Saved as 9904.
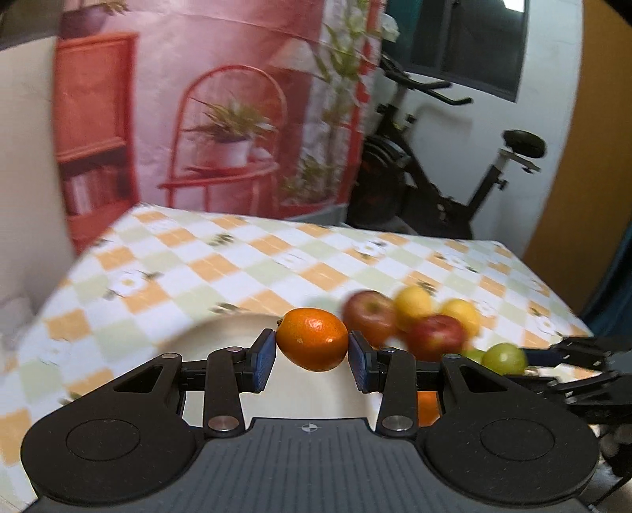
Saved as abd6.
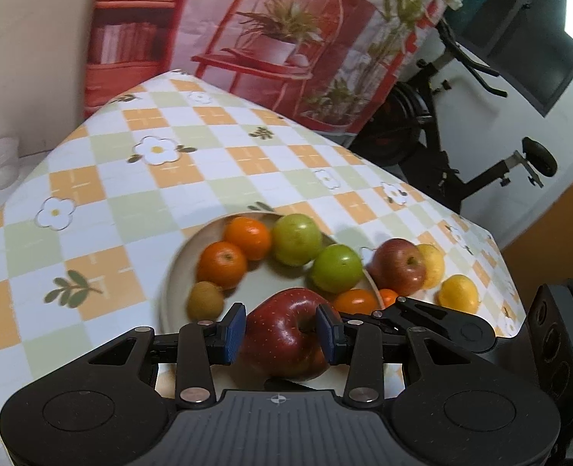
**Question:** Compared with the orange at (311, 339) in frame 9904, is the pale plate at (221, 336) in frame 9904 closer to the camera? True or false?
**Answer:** False.

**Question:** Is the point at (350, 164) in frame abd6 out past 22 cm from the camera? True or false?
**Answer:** True.

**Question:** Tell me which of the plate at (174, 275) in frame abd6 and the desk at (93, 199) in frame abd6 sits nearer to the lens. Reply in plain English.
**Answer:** It looks like the plate is nearer.

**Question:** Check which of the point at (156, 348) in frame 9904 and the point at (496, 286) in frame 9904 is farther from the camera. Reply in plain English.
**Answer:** The point at (496, 286) in frame 9904 is deeper.

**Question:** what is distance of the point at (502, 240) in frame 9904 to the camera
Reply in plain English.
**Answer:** 133.1 cm, roughly.

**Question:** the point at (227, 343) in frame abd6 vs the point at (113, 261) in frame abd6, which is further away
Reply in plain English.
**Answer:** Farther: the point at (113, 261) in frame abd6

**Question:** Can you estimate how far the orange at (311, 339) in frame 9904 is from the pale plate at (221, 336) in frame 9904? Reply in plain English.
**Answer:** Just about 16.8 cm.

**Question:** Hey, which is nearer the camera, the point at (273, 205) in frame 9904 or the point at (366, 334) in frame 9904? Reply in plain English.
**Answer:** The point at (366, 334) in frame 9904 is closer.

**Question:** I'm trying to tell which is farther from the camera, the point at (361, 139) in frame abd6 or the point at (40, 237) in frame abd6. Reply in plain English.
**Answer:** The point at (361, 139) in frame abd6, I'd say.

